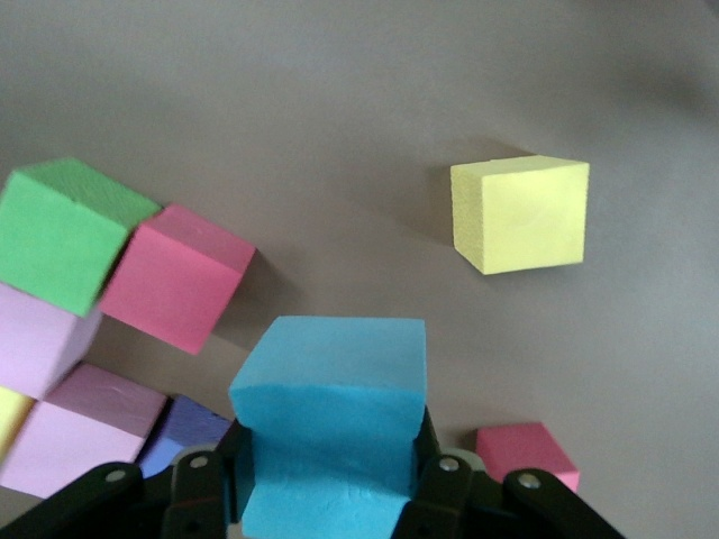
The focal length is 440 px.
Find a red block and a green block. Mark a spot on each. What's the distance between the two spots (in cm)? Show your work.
Red block: at (175, 280), depth ≈ 23.8 cm
Green block: at (69, 218), depth ≈ 22.0 cm
Difference across the image ≈ 5.7 cm
Depth difference = 23.8 - 22.0 = 1.8 cm
Straight-line distance = √(difference across the image² + depth difference²) = √(5.7² + 1.8²) = 6.0 cm
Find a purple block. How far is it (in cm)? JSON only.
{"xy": [46, 339], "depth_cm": 24.0}
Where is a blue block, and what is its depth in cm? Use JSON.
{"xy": [191, 426], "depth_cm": 29.9}
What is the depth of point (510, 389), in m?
0.361
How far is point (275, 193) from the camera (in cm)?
28.6
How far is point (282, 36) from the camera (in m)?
0.256
